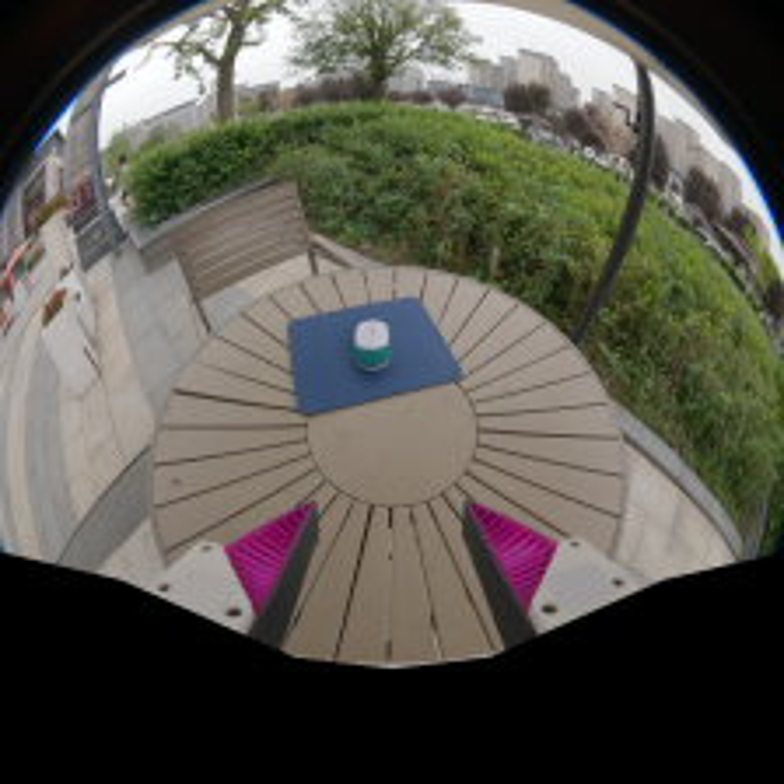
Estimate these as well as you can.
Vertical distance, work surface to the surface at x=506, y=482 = 0.0 cm.
